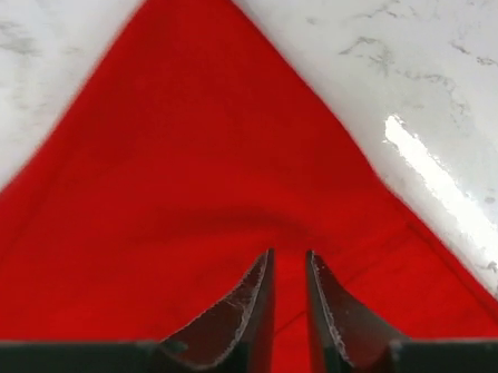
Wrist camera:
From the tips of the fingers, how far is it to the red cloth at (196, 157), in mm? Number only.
66
